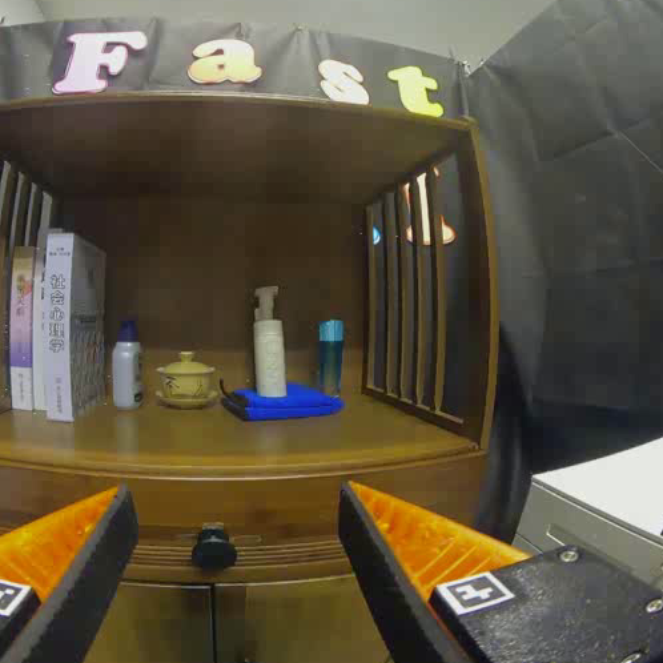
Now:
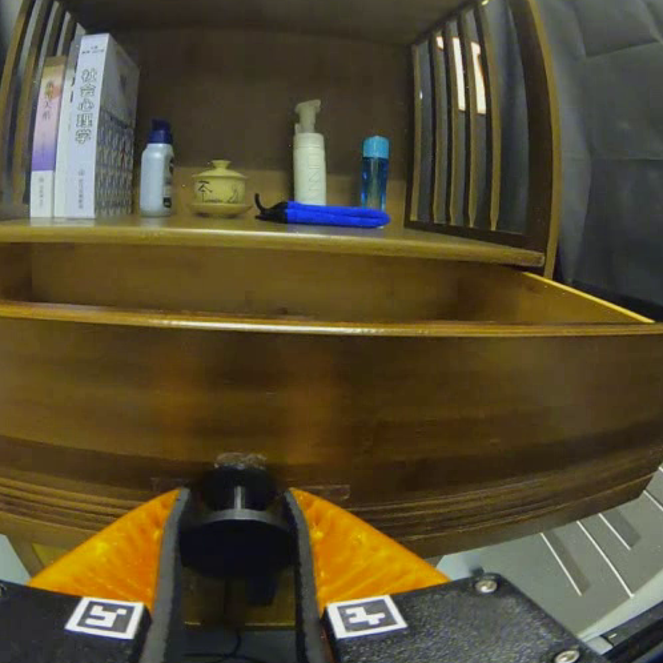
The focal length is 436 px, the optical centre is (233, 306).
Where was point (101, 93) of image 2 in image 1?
[71, 300]
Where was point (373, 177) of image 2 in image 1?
[329, 360]
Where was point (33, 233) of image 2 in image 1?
[19, 456]
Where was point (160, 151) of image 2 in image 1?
[129, 349]
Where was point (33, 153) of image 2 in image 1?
[11, 347]
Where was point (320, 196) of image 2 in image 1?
[279, 384]
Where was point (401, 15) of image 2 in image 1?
[355, 182]
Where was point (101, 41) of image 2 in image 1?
[67, 243]
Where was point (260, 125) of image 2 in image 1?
[222, 300]
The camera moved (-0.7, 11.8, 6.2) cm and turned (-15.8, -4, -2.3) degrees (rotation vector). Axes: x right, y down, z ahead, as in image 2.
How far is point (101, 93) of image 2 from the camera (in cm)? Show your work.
In image 1: (71, 300)
Lens distortion: too large to triangulate
Depth by eye ≈ 40.7 cm
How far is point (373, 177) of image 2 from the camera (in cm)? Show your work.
In image 1: (329, 360)
Lens distortion: too large to triangulate
Depth by eye ≈ 54.1 cm
